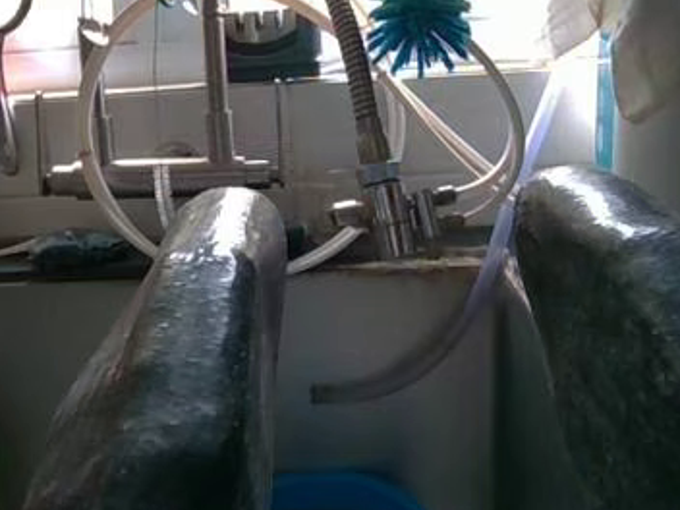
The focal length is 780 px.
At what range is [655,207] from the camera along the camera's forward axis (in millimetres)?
81

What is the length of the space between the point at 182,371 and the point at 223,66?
0.526 m

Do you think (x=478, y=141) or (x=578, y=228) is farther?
(x=478, y=141)

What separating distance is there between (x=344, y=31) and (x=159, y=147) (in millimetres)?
256

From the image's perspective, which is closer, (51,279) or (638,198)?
(638,198)

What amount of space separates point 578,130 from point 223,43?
0.270m

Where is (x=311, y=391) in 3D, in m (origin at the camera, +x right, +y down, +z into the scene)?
(-0.023, 0.104, 0.603)

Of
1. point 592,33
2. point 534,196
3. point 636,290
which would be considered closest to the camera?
point 636,290

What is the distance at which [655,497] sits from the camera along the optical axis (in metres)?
0.065

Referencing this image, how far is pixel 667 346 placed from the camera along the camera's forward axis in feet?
0.208

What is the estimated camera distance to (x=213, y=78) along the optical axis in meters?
0.558

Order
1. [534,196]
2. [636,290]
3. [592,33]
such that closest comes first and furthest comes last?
[636,290] < [534,196] < [592,33]

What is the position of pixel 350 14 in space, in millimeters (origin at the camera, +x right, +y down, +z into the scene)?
(5, -130, 412)

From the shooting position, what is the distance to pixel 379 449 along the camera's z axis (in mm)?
613

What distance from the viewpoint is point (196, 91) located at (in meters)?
0.602

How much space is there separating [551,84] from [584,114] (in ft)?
0.109

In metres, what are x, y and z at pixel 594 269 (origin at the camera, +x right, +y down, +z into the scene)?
(0.024, 0.001, 0.075)

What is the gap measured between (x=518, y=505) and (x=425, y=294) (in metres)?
0.157

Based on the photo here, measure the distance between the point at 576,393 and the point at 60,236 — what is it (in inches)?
22.57

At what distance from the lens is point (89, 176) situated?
55.7 cm

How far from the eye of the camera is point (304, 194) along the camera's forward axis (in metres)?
0.594

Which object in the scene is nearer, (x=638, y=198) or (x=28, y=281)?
(x=638, y=198)

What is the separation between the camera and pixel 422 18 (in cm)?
41.3
